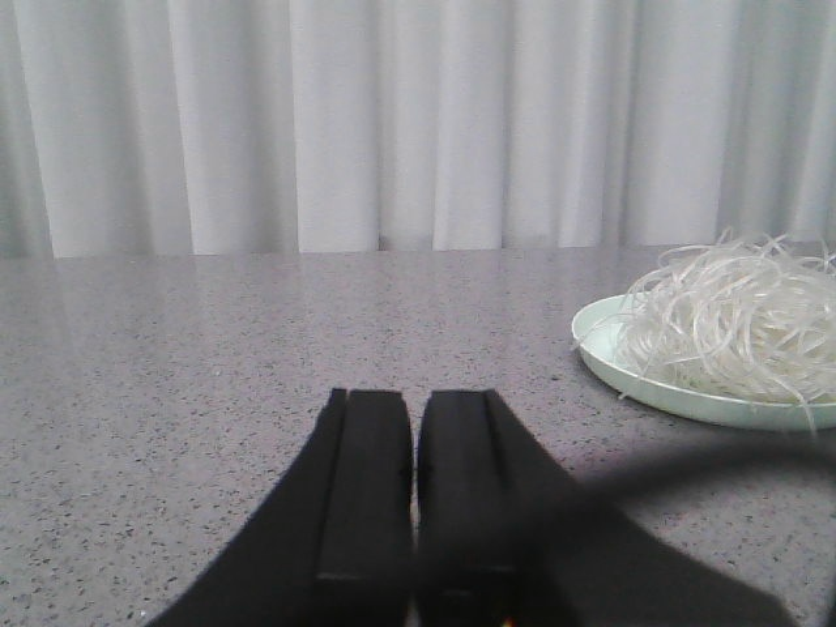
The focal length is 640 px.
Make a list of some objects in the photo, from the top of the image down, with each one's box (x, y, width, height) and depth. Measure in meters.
white curtain: [0, 0, 836, 256], 0.715 m
light green plate: [572, 295, 264, 136], 0.427 m

